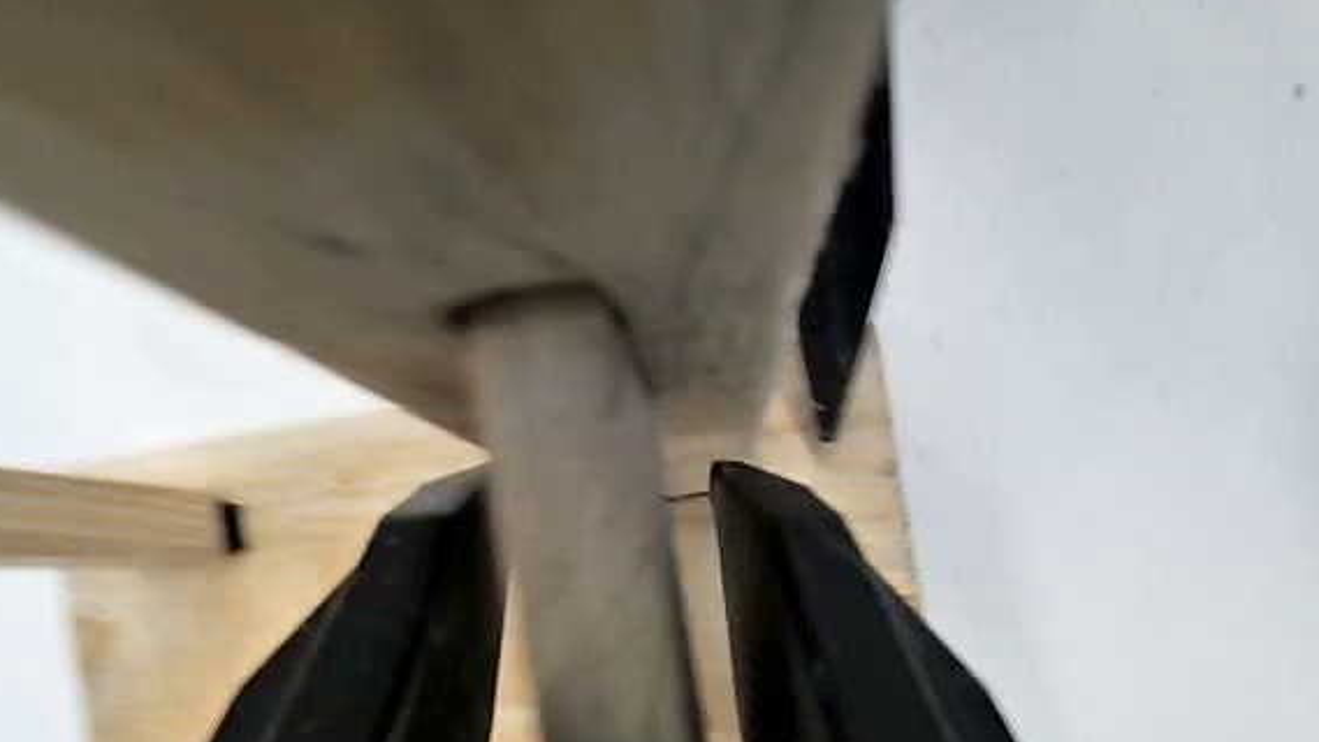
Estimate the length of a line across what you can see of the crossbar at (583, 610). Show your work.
Actual size ≈ 1.5 cm
Edges: (524, 623), (681, 590)
Size in pixels = √((681 - 524)² + (623 - 590)²) = 160 px
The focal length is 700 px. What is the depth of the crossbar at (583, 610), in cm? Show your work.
Distance from the camera = focal length · actual size / size in pixels = 700 · 1.5 / 160 = 6.6 cm
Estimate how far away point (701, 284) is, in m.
0.066
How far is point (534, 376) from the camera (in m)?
0.064
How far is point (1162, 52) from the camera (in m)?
0.173
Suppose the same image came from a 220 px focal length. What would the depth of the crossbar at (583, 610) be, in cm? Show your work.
Distance from the camera = focal length · actual size / size in pixels = 220 · 1.5 / 160 = 2.1 cm
